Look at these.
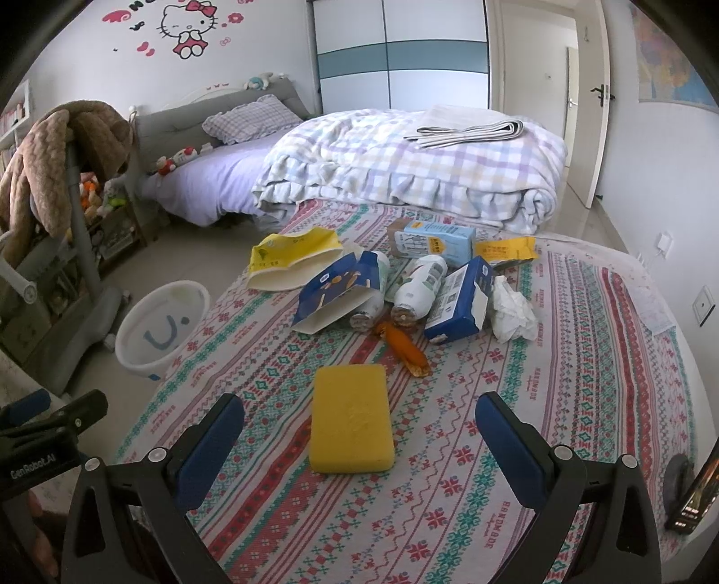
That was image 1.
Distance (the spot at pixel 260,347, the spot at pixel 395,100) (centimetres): 257.1
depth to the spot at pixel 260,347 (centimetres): 28.5
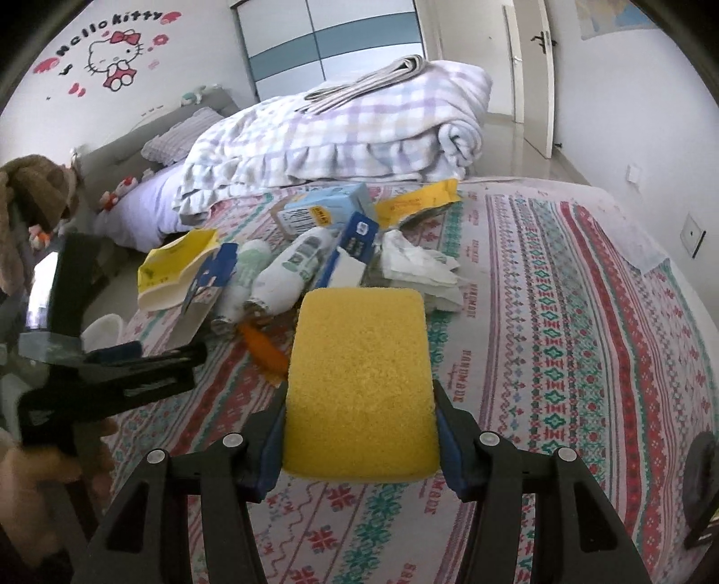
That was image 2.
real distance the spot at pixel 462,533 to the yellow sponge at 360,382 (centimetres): 10.2
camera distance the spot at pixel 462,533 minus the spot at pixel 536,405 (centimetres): -3.9
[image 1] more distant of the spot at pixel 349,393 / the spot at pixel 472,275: spot at pixel 472,275
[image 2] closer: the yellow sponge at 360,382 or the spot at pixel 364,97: yellow sponge at 360,382
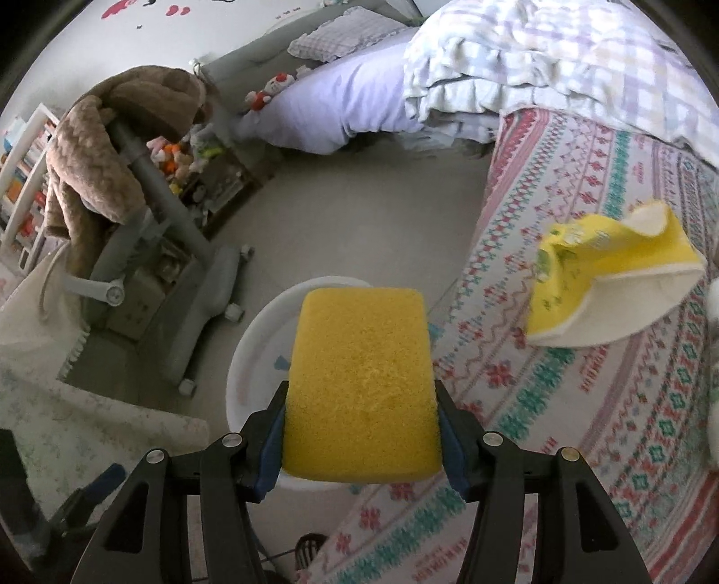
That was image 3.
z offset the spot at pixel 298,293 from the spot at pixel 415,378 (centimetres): 15.7
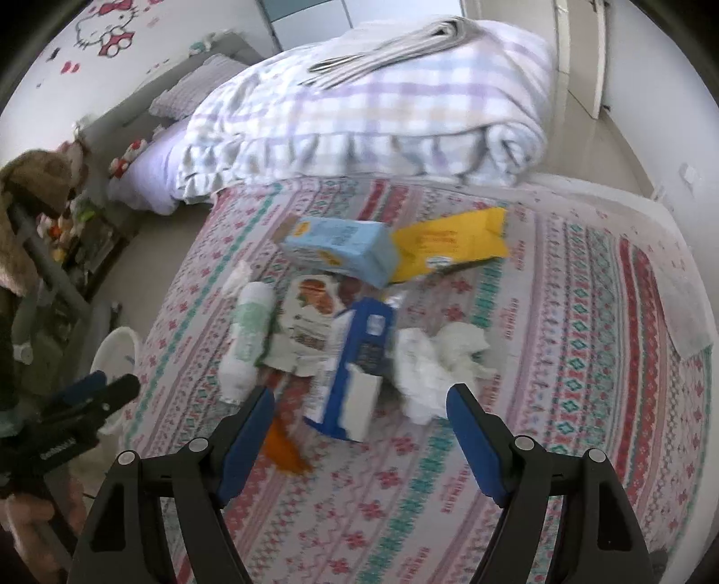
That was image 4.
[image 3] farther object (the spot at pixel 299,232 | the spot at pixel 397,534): spot at pixel 299,232
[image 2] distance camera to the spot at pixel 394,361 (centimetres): 10.7
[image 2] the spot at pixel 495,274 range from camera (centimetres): 22.7
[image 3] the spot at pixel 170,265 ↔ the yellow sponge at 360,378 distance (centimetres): 159.7
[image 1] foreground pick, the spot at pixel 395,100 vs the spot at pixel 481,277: spot at pixel 481,277
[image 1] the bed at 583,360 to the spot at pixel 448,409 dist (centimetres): 17.8
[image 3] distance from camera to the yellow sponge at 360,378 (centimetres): 10.5
